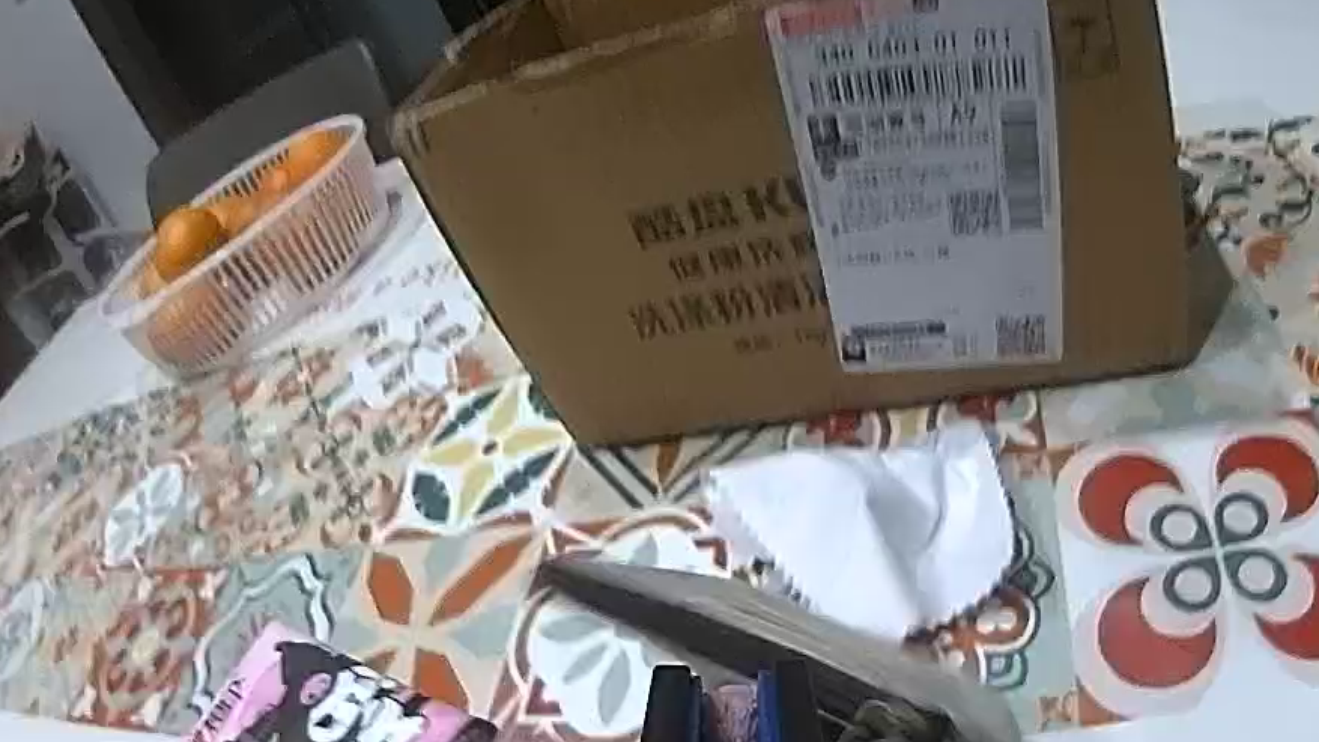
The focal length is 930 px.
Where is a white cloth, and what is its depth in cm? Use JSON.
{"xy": [862, 516], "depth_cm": 27.0}
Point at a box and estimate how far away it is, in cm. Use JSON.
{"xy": [817, 193], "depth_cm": 26.4}
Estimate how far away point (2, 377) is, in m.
1.789
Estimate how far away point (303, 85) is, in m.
0.832
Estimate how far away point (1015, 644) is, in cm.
24.2
